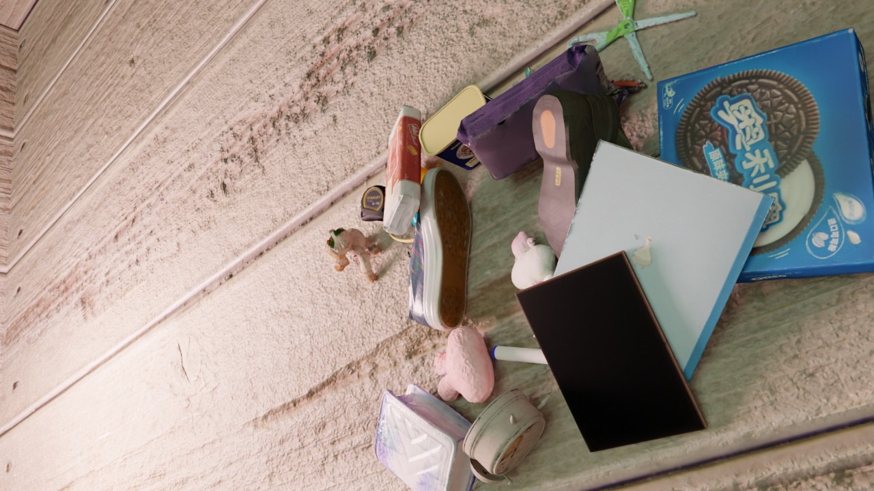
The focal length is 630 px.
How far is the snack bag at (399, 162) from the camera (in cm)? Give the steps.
Endpoints: (407, 105), (399, 236)
Actual span ≈ 19.6 cm
Apparent span = √((407 − 399)² + (236 − 105)²) = 131 px
Depth = focal length × actual span ÷ apparent span = 630 × 19.6 ÷ 131 = 94.3 cm
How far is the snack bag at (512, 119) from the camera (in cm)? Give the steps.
Endpoints: (473, 152), (603, 65)
Actual span ≈ 19.9 cm
Apparent span = √((603 − 473)² + (152 − 65)²) = 156 px
Depth = focal length × actual span ÷ apparent span = 630 × 19.9 ÷ 156 = 80.4 cm
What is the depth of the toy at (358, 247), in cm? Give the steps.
Endpoints: (327, 250), (381, 250)
Actual span ≈ 8.8 cm
Apparent span = 381 − 327 = 54 px
Depth = focal length × actual span ÷ apparent span = 630 × 8.8 ÷ 54 = 102.7 cm
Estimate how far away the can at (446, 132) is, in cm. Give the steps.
Endpoints: (468, 85), (468, 170)
Actual span ≈ 12.2 cm
Apparent span = 170 − 85 = 85 px
Depth = focal length × actual span ÷ apparent span = 630 × 12.2 ÷ 85 = 90.4 cm
